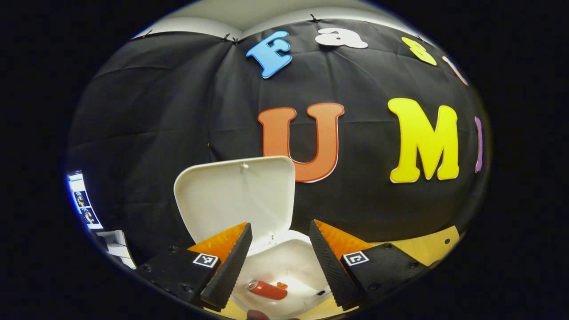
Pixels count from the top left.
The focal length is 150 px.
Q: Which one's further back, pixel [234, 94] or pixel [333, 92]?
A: pixel [234, 94]
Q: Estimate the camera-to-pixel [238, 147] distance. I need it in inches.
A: about 22.1 inches
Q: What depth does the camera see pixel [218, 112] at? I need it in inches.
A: about 22.4 inches
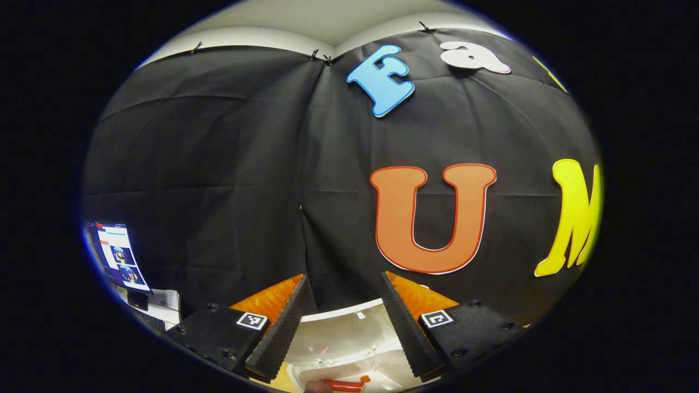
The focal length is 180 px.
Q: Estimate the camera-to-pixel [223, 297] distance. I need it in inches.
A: about 17.7 inches
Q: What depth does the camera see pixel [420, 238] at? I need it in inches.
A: about 15.3 inches
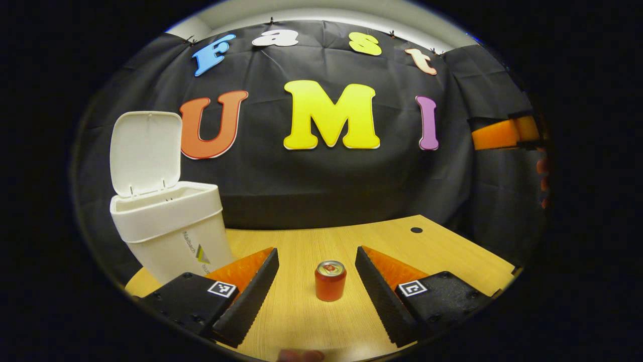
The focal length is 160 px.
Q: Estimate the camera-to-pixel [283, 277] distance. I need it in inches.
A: about 13.8 inches
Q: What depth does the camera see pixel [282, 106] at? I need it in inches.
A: about 19.7 inches
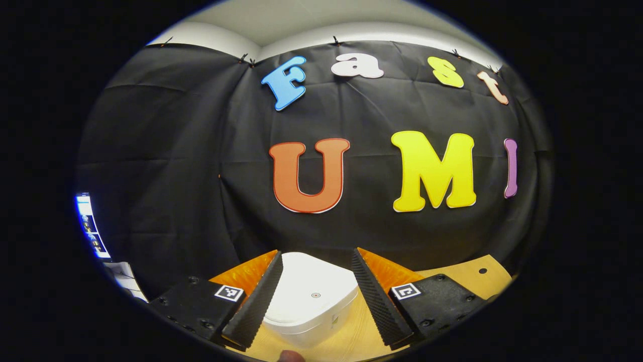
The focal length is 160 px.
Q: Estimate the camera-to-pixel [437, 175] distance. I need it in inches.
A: about 17.4 inches
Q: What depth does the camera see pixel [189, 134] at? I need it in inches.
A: about 19.9 inches
